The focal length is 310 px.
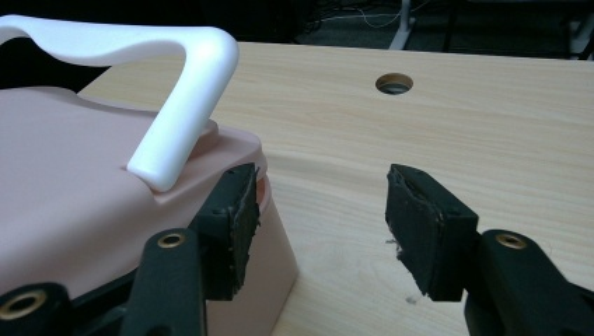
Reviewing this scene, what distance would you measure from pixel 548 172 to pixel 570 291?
30.8 cm

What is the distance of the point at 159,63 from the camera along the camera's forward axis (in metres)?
0.576

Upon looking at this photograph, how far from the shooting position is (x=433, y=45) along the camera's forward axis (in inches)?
58.29

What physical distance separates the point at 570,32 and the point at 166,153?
5.972ft

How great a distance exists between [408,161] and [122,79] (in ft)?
1.724

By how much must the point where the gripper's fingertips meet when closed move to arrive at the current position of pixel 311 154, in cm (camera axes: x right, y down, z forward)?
(0.9, -2.2, 24.9)

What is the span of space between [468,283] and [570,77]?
43.0cm

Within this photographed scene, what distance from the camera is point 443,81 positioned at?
1.311 feet

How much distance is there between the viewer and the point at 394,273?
25.9 centimetres

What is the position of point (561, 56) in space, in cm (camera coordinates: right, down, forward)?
(110.1, -46.2, 125.9)

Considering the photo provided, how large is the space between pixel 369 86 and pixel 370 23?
59.84 inches

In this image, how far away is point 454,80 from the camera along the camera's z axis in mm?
398

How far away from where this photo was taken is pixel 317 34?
1.753 meters

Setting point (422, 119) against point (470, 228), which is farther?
point (422, 119)

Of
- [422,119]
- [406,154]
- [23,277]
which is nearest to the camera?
[23,277]

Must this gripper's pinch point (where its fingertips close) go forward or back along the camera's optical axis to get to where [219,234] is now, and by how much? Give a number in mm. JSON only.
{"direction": "back", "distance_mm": 41}

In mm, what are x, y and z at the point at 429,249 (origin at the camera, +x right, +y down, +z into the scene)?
(33, 20, 74)

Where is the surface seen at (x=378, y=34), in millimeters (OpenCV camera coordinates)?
(444, -719, 1634)

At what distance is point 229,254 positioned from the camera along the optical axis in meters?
0.073

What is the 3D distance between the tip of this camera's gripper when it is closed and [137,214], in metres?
0.074

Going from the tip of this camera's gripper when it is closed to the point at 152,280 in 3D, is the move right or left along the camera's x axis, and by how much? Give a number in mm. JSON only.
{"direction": "left", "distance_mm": 35}

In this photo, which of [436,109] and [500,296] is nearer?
[500,296]

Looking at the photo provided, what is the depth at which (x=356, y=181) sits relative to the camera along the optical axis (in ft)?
1.069

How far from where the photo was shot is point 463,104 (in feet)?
1.206

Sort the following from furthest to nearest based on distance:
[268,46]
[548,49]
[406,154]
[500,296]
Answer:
[548,49], [268,46], [406,154], [500,296]

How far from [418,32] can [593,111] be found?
1.436 m

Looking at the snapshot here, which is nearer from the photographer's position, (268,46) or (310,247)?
(310,247)
